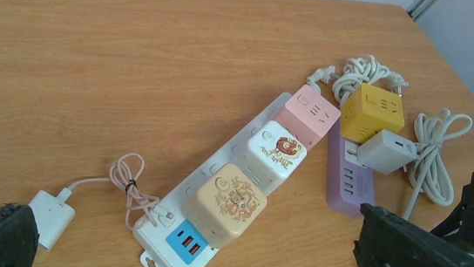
Would a rightward sideways sweep of the gripper, in the camera's view, be the direction that could clip the white plug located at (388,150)?
Options: no | yes
yes
A person faces the camera. To push the white power strip toward the white plug, which way should they slide it, their right or left?
Options: right | left
left
If the photo is revealed on screen with a downward wipe, which of the beige cube adapter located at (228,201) or the white plug shows up first?
Options: the beige cube adapter | the white plug
the white plug
Going from the bottom of the image toward the top, which do you get to later: the white power strip or the beige cube adapter?
Options: the white power strip | the beige cube adapter
the beige cube adapter
